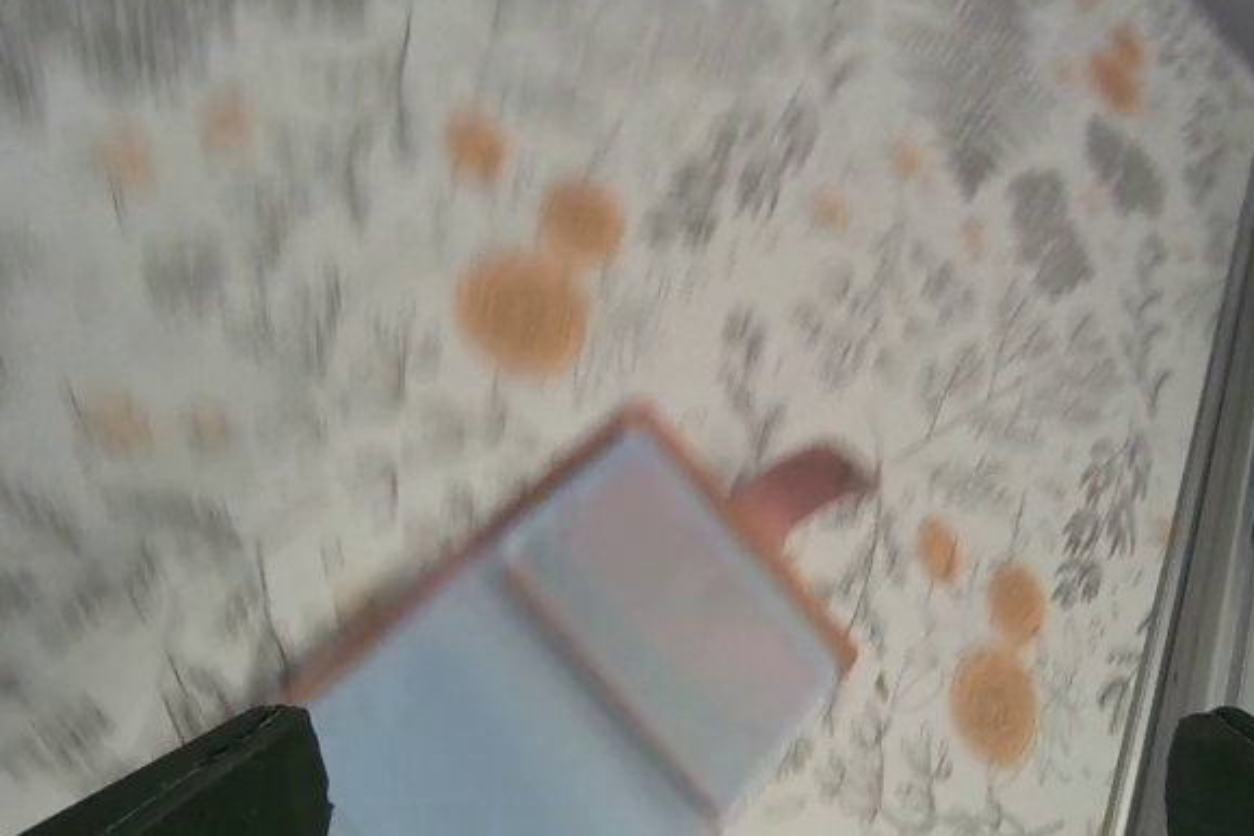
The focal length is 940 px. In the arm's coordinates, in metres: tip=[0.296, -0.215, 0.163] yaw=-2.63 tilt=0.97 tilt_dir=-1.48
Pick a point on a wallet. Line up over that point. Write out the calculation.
Wallet: pixel (564, 704)
Where the gripper would land: (419, 800)
Error right in the image ≈ 0.034 m
Error up in the image ≈ 0.024 m
Image right, in the arm's axes = (cos(yaw), sin(yaw)) = (cos(-2.63), sin(-2.63)) = (-0.872, -0.490)
Image up, in the arm's axes = (-sin(yaw), cos(yaw)) = (0.490, -0.872)
Move = error right × image right + error up × image up = 0.034 × (-0.872, -0.490) + 0.024 × (0.490, -0.872) = (-0.018, -0.038) m
Goal = tip + move = (0.296, -0.215) + (-0.018, -0.038) = (0.278, -0.253) m
Length of the move = √((-0.018)² + (-0.038)²) = 0.042 m
Lined up to begin with (within 0.02 m)? 0.042 ≥ 0.02, so no
